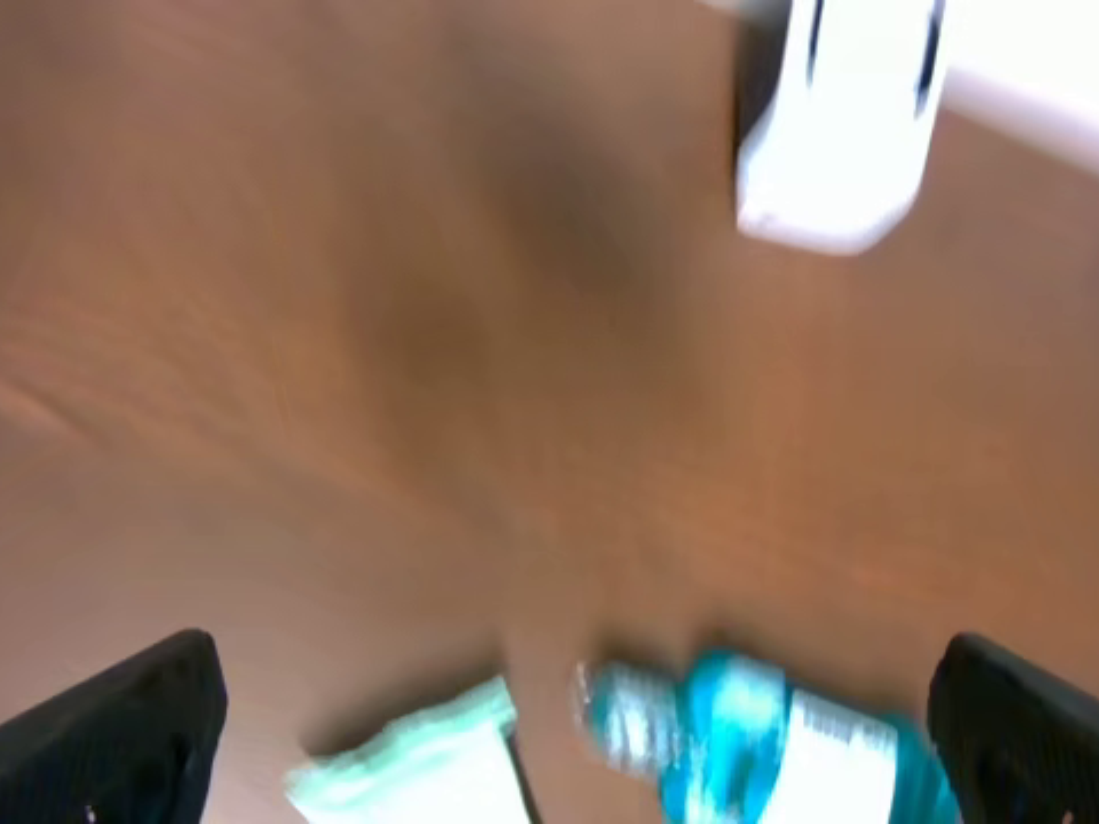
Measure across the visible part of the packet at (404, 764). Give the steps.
True size: about 8.9 cm
Edge pixels: (287, 780), (507, 750)
Size in the image = sqrt((507 - 287)^2 + (780 - 750)^2) = 222 px
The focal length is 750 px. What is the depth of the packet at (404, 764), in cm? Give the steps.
Depth = focal length * true size / size in the image = 750 * 8.9 / 222 = 30.1 cm
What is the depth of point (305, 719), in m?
0.30
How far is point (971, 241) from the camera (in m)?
0.47
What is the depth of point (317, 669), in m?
0.31
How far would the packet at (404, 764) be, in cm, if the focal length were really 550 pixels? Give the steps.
Depth = focal length * true size / size in the image = 550 * 8.9 / 222 = 22.0 cm
